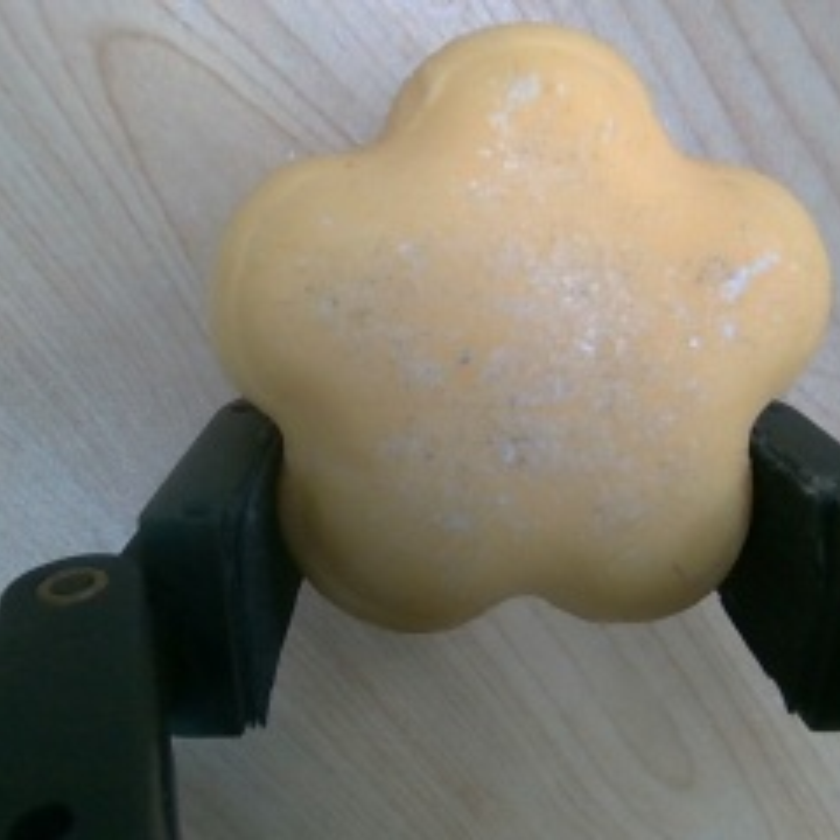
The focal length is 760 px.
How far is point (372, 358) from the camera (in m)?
0.069
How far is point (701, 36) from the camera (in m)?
0.111
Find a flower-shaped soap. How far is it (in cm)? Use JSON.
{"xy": [523, 292], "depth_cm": 6.8}
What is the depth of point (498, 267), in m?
0.068
